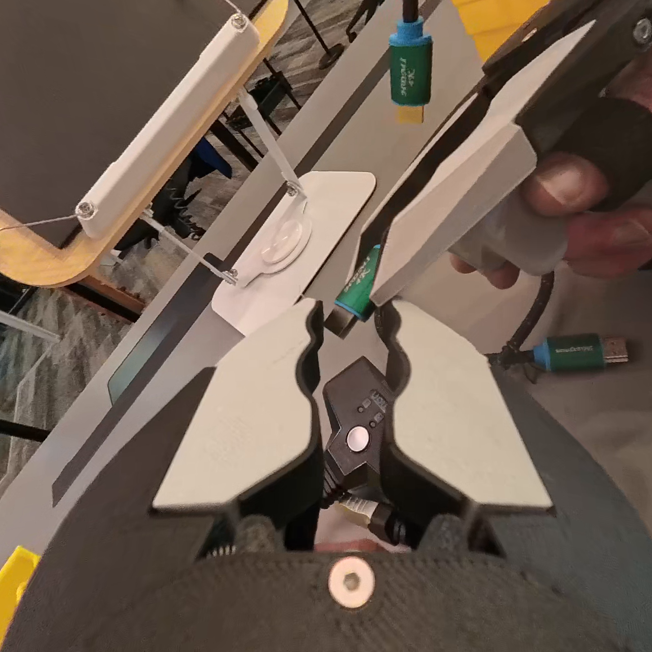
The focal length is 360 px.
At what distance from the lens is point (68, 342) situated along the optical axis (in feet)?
11.437

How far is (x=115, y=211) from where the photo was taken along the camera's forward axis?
29.7 cm

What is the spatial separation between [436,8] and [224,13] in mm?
368

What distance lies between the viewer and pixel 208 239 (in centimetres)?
62.1

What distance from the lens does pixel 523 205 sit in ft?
0.391

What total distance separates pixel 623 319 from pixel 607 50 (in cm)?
14.4

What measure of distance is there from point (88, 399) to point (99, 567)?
2.113ft

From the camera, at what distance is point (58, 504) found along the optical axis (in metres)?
0.490

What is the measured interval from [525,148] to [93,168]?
31.8 centimetres

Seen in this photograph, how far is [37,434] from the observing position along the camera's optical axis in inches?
63.32

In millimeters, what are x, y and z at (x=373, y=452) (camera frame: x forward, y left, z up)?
(204, -28, -73)

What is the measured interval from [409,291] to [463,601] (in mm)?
256

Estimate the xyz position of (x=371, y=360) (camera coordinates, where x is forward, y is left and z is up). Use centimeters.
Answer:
(27.9, -3.8, -2.7)

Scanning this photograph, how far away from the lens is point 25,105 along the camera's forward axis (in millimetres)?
312

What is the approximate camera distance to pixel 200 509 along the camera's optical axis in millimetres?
63

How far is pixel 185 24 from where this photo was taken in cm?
31.4

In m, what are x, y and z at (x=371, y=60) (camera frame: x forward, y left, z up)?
(0.569, -0.075, 0.414)
